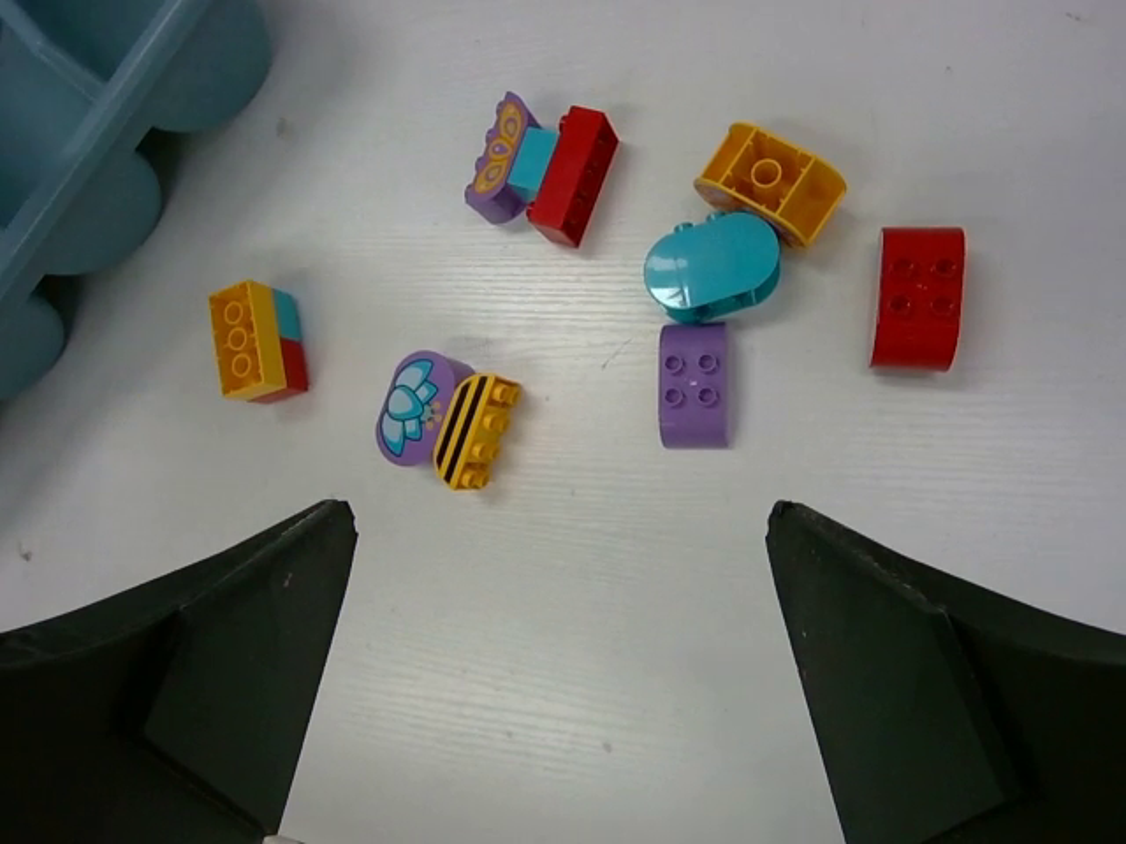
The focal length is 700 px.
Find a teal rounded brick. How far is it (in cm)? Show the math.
Location: (711, 266)
Opposite edges: (646, 289), (780, 245)
Size in pixels = sqrt((780 - 646)**2 + (289 - 245)**2) = 141 px
Real size ~ 6.3 cm
Distance from the camera = focal length * real size / size in pixels = 700 * 6.3 / 141 = 31.3 cm
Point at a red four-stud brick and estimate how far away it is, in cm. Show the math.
Location: (919, 296)
Opposite edges: (913, 370), (925, 229)
Size in pixels = sqrt((925 - 913)**2 + (370 - 229)**2) = 142 px
Real size ~ 5.9 cm
Distance from the camera = focal length * real size / size in pixels = 700 * 5.9 / 142 = 29.1 cm
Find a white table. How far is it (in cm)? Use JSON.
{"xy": [579, 579], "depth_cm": 36.0}
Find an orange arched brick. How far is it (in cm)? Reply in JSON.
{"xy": [771, 180], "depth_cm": 31.7}
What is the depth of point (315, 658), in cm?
13.1
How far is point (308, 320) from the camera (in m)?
0.43
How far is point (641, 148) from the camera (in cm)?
36.9
